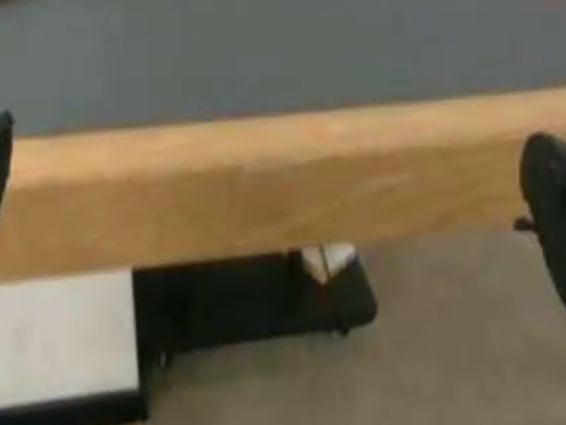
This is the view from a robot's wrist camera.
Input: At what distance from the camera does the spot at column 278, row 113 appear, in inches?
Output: 7.8
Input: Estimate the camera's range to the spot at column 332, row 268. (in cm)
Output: 131.1
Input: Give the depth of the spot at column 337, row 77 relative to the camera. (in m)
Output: 0.214
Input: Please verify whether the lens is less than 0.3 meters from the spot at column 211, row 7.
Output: yes
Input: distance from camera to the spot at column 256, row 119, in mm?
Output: 195
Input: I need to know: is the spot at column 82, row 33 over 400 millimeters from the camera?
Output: no
